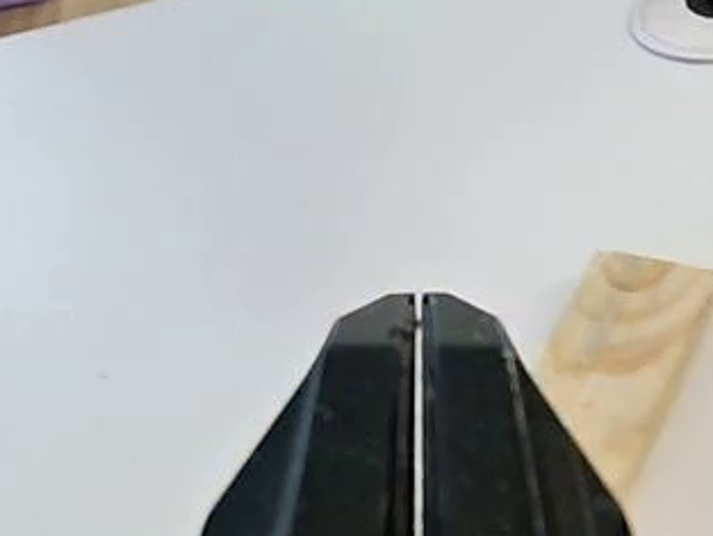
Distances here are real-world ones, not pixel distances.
**Question:** Can you estimate how far pixel [677, 400] is from pixel [23, 37]? Round it.
**Answer:** Approx. 16 inches

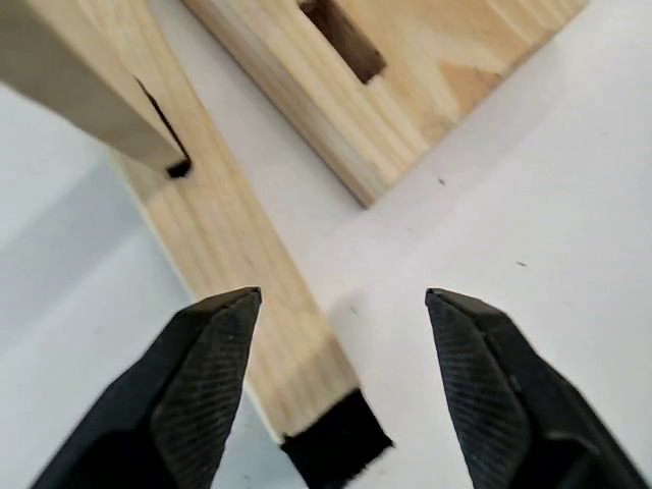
**Question:** Can you estimate how far pixel [221, 259] is from pixel [316, 104]? Round it.
**Answer:** Approx. 3 inches

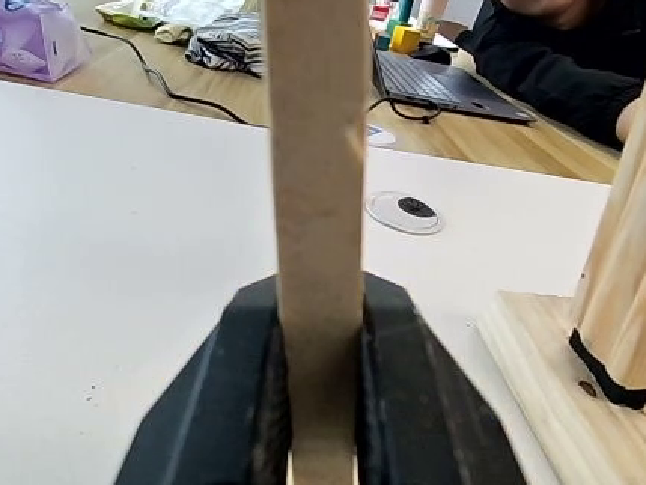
**Question:** Can you estimate how far pixel [59, 286] is from pixel [321, 390]? Round it.
**Answer:** Approx. 7 inches

